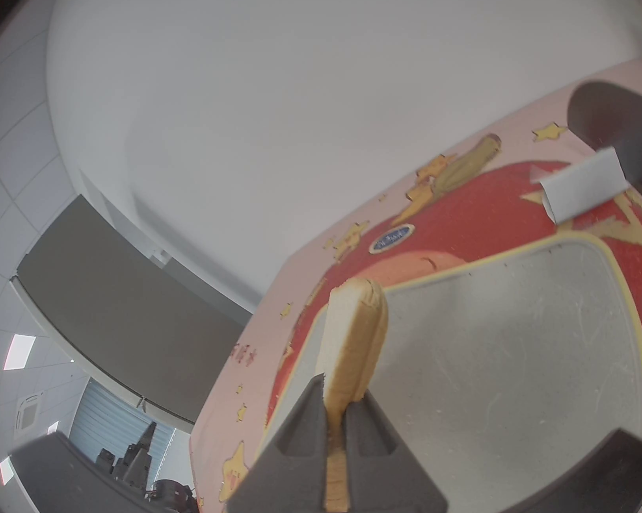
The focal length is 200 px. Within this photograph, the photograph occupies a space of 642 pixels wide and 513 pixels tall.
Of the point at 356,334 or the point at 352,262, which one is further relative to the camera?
the point at 352,262

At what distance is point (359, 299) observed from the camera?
62mm

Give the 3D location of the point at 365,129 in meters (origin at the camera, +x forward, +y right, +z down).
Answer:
(0.303, 0.070, -0.210)

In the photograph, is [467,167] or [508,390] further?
[467,167]

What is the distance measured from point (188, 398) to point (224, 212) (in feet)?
2.316

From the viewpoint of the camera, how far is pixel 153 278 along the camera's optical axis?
68.8 cm

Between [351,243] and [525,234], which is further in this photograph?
[351,243]

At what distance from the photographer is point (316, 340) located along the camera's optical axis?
206 mm

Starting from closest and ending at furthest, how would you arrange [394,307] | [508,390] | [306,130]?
[508,390] → [394,307] → [306,130]

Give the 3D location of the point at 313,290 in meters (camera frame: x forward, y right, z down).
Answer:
(0.317, -0.012, 0.053)

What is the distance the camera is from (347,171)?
0.373m

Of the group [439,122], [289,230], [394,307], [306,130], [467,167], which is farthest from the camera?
[289,230]

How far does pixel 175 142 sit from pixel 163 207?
1.361 ft

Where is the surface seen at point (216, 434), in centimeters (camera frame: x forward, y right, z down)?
(24.2, -17.6, 28.3)

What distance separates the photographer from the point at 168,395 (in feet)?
1.857

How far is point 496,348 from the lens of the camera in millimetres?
71

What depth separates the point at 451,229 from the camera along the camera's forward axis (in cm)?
15.8

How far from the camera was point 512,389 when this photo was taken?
5.3 centimetres

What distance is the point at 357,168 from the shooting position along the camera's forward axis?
36.0 centimetres

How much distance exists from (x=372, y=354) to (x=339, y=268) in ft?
0.761

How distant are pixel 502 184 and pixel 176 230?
1127 mm

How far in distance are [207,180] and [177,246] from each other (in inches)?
27.02

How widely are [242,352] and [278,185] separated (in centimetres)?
38.4
